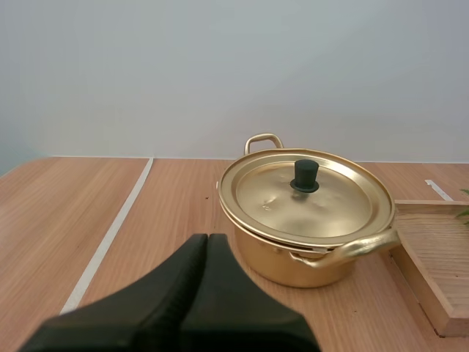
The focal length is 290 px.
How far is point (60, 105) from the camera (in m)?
0.46
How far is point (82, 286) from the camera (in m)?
0.27
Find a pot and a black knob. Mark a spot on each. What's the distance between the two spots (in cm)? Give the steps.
Pot: pixel (308, 221), depth ≈ 24.8 cm
Black knob: pixel (305, 175), depth ≈ 27.3 cm
Difference in the image plane ≈ 3.9 cm
Depth difference = 27.3 - 24.8 = 2.5 cm
Distance = √(difference in the image plane² + depth difference²) = √(3.9² + 2.5²) = 4.6 cm
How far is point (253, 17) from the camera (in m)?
0.39
